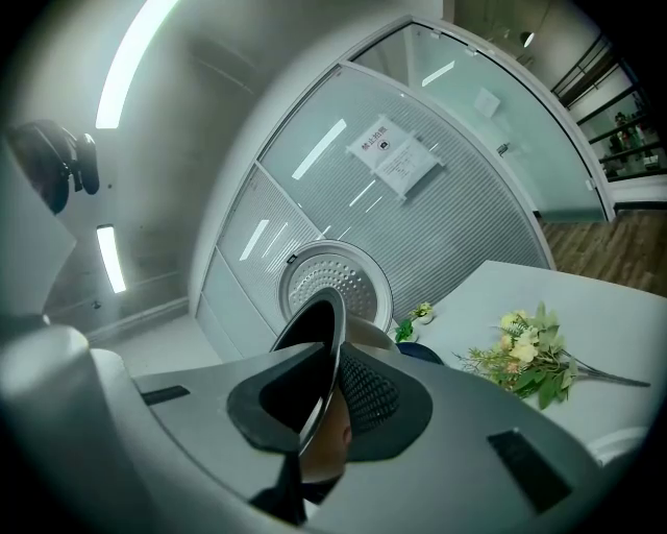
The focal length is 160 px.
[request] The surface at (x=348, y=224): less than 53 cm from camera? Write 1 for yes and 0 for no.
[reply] 0
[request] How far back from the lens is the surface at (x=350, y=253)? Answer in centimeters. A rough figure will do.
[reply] 31 cm
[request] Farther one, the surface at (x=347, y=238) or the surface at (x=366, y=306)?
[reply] The surface at (x=347, y=238)
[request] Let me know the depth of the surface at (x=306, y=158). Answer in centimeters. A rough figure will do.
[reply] 101 cm
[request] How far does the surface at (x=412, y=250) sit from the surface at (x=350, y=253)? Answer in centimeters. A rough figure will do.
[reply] 73 cm
